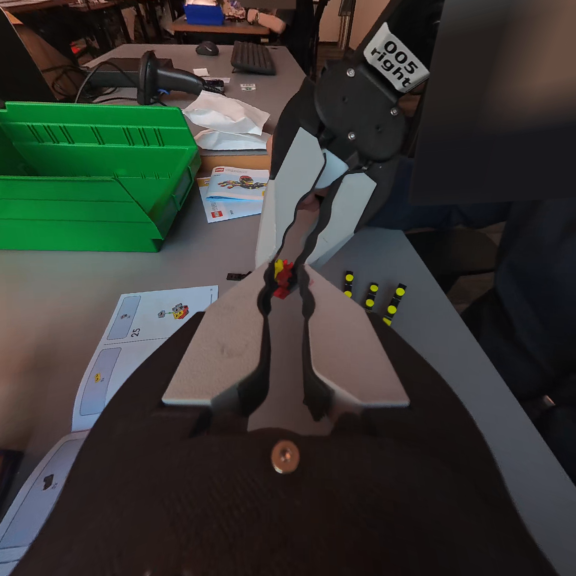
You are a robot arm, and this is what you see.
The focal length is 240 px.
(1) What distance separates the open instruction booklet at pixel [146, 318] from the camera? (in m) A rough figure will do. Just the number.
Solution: 0.24
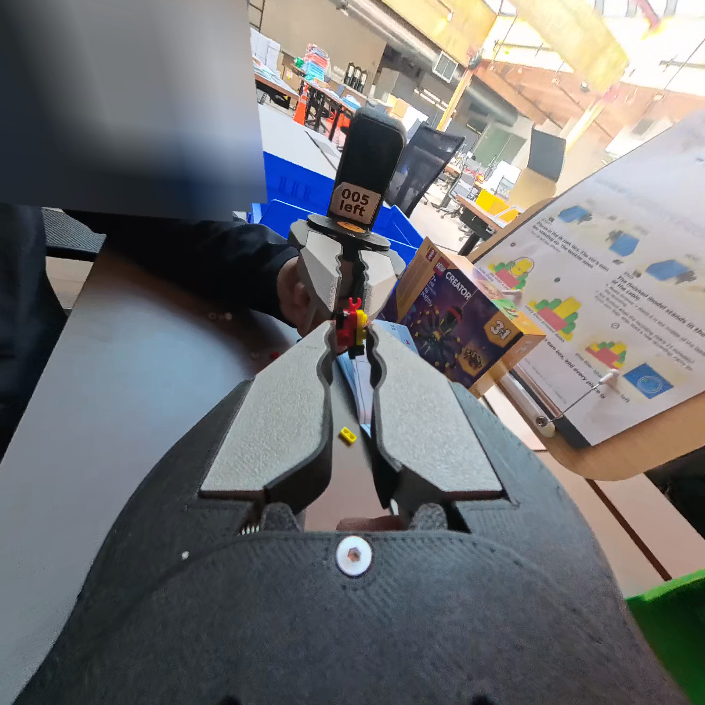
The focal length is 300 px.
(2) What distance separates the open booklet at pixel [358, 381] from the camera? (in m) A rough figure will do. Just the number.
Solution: 0.33
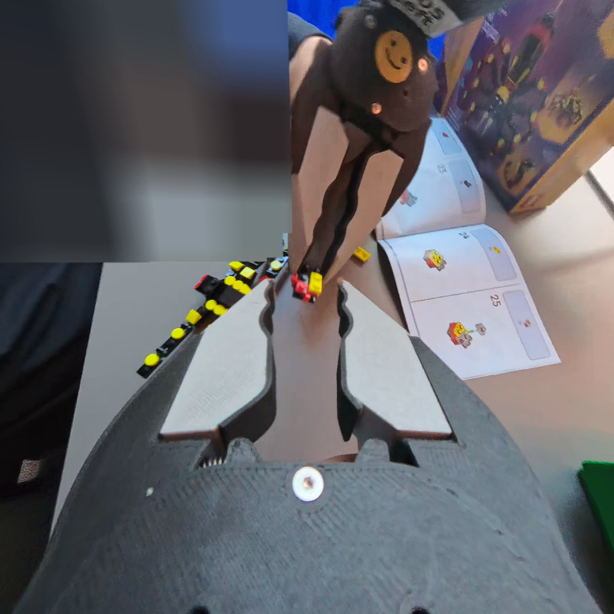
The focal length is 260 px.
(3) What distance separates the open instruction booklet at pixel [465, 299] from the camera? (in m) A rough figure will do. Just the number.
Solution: 0.21
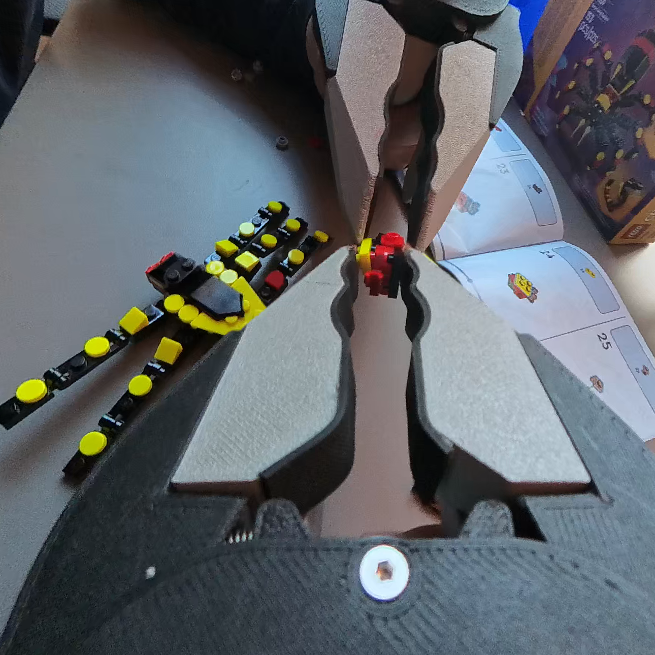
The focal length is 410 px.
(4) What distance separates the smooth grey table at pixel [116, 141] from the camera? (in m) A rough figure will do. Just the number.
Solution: 0.26
